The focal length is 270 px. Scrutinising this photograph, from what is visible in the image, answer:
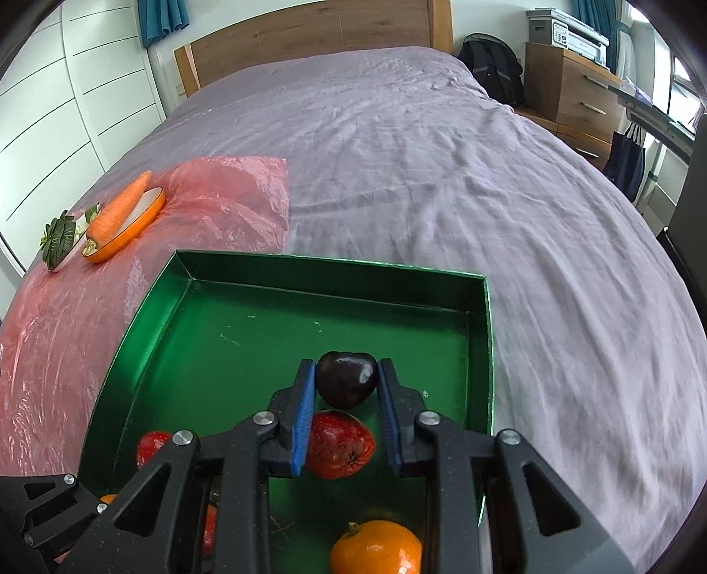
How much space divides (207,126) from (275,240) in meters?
0.664

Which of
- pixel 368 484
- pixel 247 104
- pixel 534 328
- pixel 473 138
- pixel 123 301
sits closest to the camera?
pixel 368 484

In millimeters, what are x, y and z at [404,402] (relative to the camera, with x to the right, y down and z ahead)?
(20, 37, 87)

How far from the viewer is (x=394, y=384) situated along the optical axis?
9.8 cm

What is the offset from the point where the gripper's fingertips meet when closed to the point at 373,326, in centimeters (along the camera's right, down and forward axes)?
(1.6, -1.9, 3.3)

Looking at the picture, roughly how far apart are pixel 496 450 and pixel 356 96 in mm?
753

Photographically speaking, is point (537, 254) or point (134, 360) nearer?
point (134, 360)

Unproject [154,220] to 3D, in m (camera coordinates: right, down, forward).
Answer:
(-0.263, -0.104, 0.298)

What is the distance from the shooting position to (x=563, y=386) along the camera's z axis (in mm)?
111

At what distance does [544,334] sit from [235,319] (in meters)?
0.203

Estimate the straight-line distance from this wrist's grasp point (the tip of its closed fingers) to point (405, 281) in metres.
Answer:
0.061

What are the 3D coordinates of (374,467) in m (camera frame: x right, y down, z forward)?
(0.014, 0.083, 0.113)

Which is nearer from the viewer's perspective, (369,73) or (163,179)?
(163,179)

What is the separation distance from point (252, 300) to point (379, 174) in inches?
7.65

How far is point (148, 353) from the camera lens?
0.522 ft

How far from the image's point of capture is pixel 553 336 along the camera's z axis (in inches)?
5.21

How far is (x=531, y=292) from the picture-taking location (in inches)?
6.13

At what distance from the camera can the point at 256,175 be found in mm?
254

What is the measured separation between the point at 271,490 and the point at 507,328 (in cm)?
16.2

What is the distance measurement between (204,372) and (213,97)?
129.3 cm

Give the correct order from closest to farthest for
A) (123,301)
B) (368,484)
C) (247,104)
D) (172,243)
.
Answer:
1. (368,484)
2. (123,301)
3. (172,243)
4. (247,104)

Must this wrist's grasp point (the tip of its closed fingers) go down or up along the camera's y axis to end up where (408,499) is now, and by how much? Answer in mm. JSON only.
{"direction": "down", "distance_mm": 60}

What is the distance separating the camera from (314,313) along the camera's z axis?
173mm

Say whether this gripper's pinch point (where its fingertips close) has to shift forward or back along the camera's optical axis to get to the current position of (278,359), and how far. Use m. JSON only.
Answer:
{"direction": "forward", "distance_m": 0.026}

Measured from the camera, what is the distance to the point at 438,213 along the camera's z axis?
0.218 metres

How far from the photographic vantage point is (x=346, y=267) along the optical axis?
15.8 cm

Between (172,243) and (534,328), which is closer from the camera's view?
(534,328)
